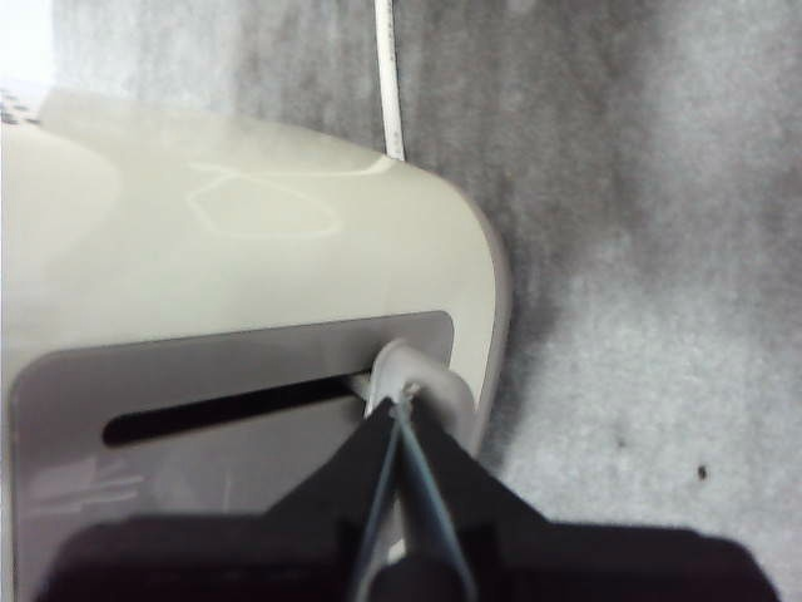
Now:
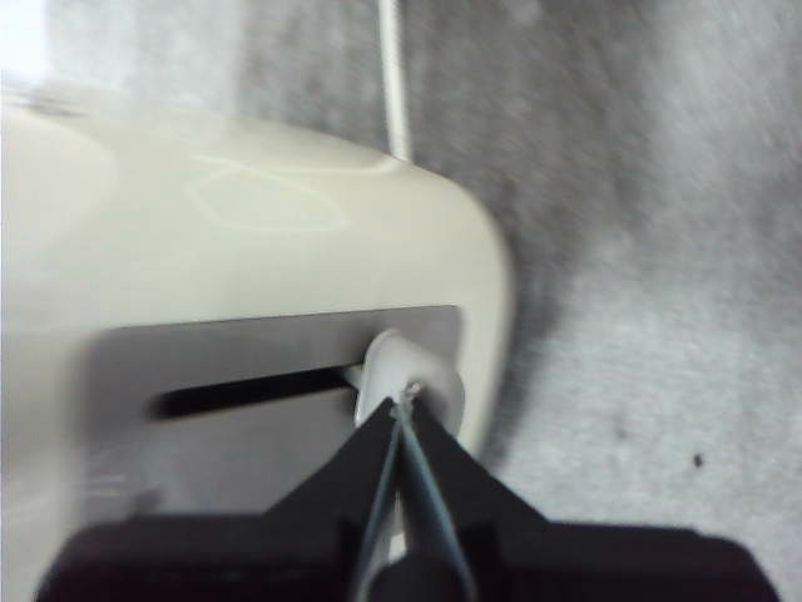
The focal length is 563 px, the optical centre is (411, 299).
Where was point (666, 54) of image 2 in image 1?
[667, 42]
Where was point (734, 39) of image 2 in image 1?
[740, 25]
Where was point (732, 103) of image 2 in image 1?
[738, 92]
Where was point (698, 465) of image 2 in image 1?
[703, 477]
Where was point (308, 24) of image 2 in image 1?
[304, 19]
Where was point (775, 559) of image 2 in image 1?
[783, 578]
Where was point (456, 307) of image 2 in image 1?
[447, 312]
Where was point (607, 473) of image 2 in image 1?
[606, 484]
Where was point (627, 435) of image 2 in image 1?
[627, 444]
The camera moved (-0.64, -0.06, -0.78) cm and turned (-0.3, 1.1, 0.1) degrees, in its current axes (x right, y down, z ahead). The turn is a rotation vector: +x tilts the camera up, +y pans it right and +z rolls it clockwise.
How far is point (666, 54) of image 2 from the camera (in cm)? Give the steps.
In image 1: (667, 42)
Lens distortion: small
With the camera's turn undone = (667, 42) rotated by (0.3, -1.1, -0.1) degrees = (654, 40)
Shift in y = 40 − 54 = -14 px
Pixels from centre = 40 − 299 = -259 px
Depth = (focal length × move down − pixels from centre × move ahead) / shift = (563 × (-0.06) − (-259) × (-0.78)) / (-14) = (-33.78 − 202.02) / (-14) = -235.8 / (-14) = 16.8 cm
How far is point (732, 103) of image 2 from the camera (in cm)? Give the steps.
In image 1: (738, 92)
Lens distortion: small
With the camera's turn undone = (738, 92) rotated by (0.3, -1.1, -0.1) degrees = (724, 90)
Shift in y = 90 − 103 = -13 px
Pixels from centre = 90 − 299 = -209 px
Depth = (focal length × move down − pixels from centre × move ahead) / shift = (563 × (-0.06) − (-209) × (-0.78)) / (-13) = (-33.78 − 163.02) / (-13) = -196.8 / (-13) = 15.1 cm
